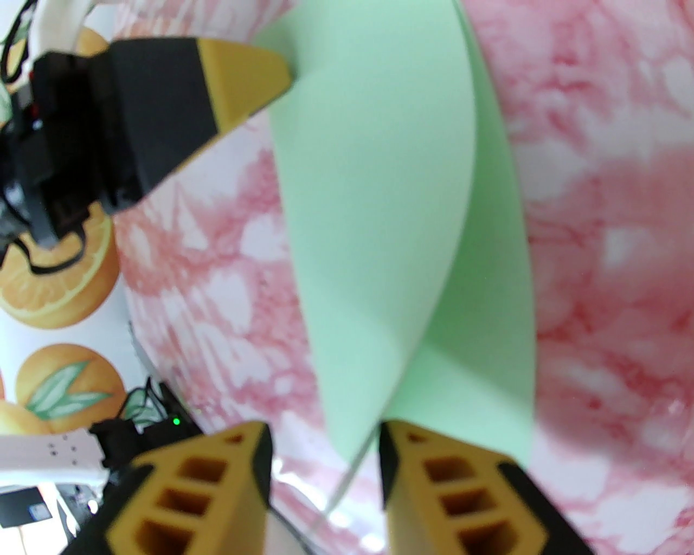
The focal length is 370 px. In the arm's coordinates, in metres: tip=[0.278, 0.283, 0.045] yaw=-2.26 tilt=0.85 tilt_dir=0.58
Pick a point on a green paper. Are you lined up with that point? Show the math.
Green paper: pixel (374, 126)
Spot straight below the gripper: (427, 382)
Offset right in the picture ≈ -0.024 m
Offset up in the picture ≈ 0.085 m
Picture right, in the arm's axes = (cos(yaw), sin(yaw)) = (cos(-2.26), sin(-2.26)) = (-0.636, -0.772)
Picture up, in the arm's axes = (-sin(yaw), cos(yaw)) = (0.772, -0.636)
Move = offset right * picture right + offset up * picture up = -0.024 * (-0.636, -0.772) + 0.085 * (0.772, -0.636) = (0.081, -0.036) m
Goal = tip + move = (0.278, 0.283) + (0.081, -0.036) = (0.359, 0.247) m
Distance to move = sqrt(0.081^2 + (-0.036)^2) = 0.089 m
Lined up (within 0.02 m)? 0.089 >= 0.02, so no
